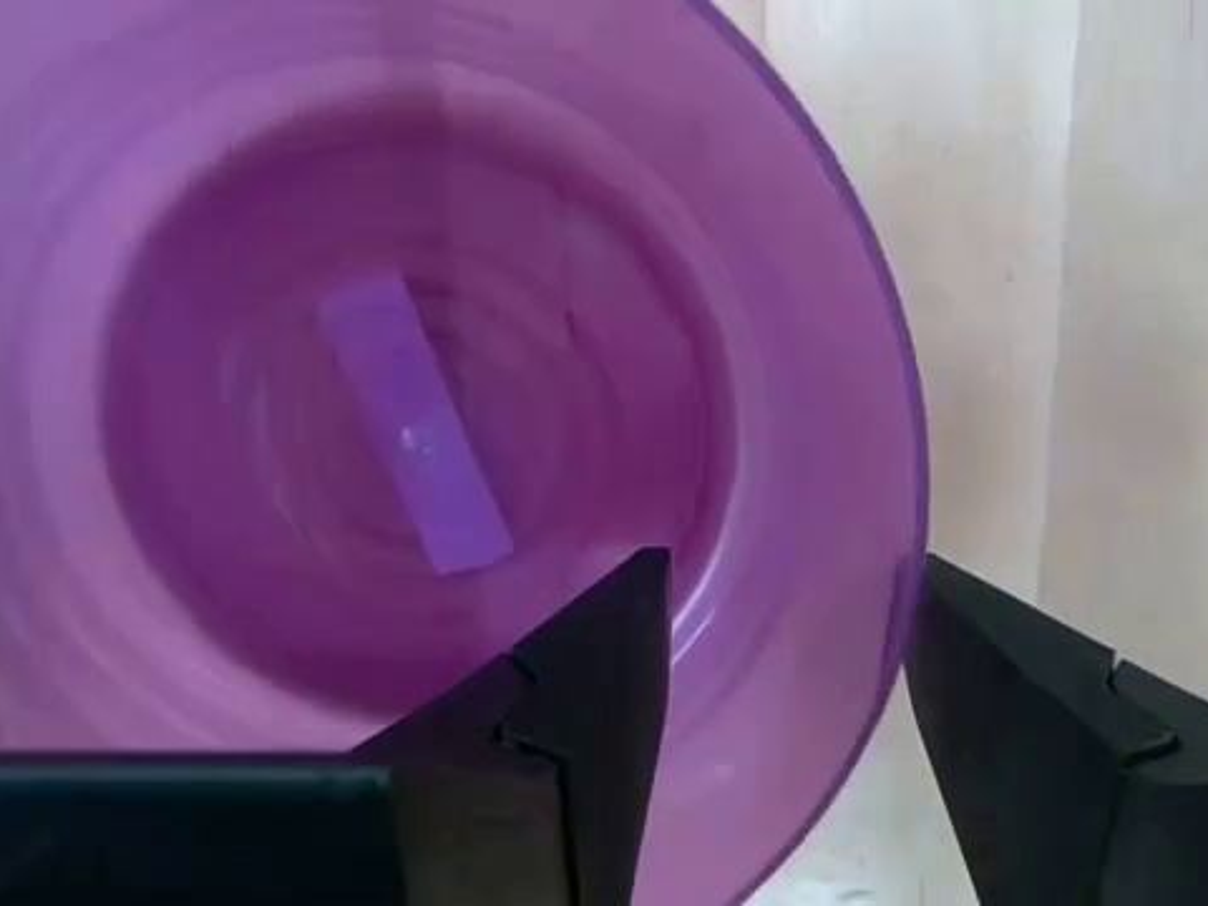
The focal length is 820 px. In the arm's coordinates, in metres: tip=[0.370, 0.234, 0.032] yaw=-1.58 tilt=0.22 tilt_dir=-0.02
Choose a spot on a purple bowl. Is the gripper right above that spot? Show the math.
Purple bowl: pixel (590, 378)
Where the gripper would land: (785, 564)
Gap right in the picture ~ -0.029 m
Gap up in the picture ~ 0.030 m
Picture right, in the arm's axes = (cos(yaw), sin(yaw)) = (cos(-1.58), sin(-1.58)) = (-0.009, -1.000)
Picture up, in the arm's axes = (-sin(yaw), cos(yaw)) = (1.000, -0.009)
Move = gap right * picture right + gap up * picture up = -0.029 * (-0.009, -1.000) + 0.030 * (1.000, -0.009) = (0.030, 0.029) m
New position = tip + move = (0.370, 0.234) + (0.030, 0.029) = (0.400, 0.263) m
Distance to move = sqrt(0.030**2 + 0.029**2) = 0.042 m
Lined up (within 0.02 m)? 0.042 >= 0.02, so no
